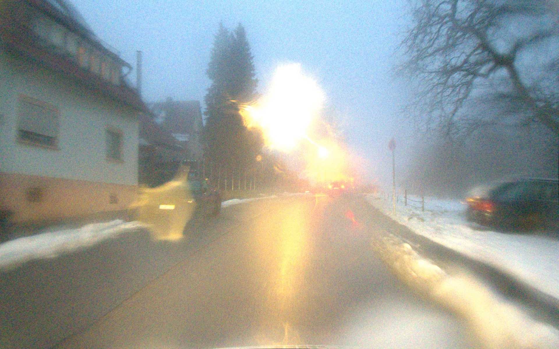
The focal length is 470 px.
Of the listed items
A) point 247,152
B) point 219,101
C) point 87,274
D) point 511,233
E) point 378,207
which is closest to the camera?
point 87,274

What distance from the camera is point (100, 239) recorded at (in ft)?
35.2

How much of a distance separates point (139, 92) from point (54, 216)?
8.82 meters

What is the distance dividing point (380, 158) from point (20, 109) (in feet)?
38.9

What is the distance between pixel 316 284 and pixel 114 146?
15.5 meters

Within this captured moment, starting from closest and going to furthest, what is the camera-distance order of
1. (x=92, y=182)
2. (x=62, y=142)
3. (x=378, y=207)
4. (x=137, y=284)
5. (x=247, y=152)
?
1. (x=137, y=284)
2. (x=62, y=142)
3. (x=92, y=182)
4. (x=378, y=207)
5. (x=247, y=152)

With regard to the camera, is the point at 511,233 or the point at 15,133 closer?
the point at 511,233

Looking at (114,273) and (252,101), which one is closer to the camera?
(114,273)

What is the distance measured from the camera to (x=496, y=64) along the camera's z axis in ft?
44.9

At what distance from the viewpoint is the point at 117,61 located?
19.8 metres

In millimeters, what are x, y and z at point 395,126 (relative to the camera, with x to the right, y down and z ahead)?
(4011, -1556, 16953)

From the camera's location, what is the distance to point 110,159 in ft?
62.6

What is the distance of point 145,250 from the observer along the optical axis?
962cm

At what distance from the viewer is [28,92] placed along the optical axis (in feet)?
46.8

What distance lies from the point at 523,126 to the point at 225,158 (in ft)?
95.2

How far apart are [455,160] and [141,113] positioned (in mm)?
14383

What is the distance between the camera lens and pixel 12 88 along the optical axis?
13.5m

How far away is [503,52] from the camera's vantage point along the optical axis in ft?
41.3

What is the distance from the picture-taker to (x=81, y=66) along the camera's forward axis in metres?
17.3

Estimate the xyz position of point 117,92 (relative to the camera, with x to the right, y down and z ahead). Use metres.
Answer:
(-6.77, -3.07, 19.11)

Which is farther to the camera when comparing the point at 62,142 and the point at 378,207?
the point at 378,207

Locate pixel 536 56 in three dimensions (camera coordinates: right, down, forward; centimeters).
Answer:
(820, -358, 1528)

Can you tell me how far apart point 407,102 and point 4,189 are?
11.6 m
